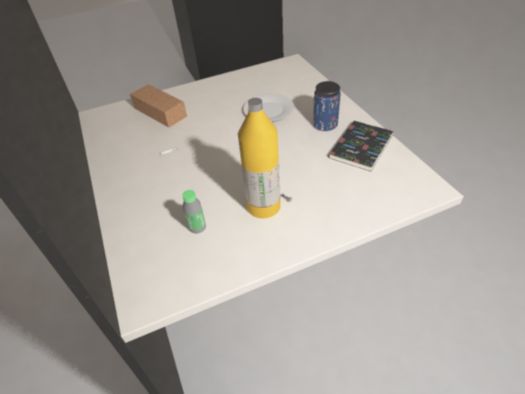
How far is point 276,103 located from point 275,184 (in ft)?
1.68

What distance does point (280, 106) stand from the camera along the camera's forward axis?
1.34 metres

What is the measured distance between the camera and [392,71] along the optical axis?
327.4cm

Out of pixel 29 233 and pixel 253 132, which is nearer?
pixel 29 233

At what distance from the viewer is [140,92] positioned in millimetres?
1357

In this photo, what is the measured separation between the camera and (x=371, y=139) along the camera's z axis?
3.840 feet

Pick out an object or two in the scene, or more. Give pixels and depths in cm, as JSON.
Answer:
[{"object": "plate", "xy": [274, 106], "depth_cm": 134.6}, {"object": "bottle", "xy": [260, 162], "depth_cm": 86.5}]

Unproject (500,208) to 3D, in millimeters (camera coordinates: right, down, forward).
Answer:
(1306, 61, 2170)

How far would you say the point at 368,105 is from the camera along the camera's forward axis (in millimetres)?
2942

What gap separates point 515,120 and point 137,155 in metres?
2.62

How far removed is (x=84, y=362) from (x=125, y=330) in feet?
3.65

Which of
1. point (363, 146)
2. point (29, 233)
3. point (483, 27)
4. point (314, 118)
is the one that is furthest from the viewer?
point (483, 27)

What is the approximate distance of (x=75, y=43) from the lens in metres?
4.05

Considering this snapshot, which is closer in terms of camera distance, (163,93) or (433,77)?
(163,93)

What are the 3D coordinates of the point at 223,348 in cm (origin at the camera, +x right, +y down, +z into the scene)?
(-16.8, 65.4, 171.0)

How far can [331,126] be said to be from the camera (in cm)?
122.1

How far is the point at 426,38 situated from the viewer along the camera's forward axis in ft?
11.99

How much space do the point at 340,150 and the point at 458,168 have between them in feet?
5.24
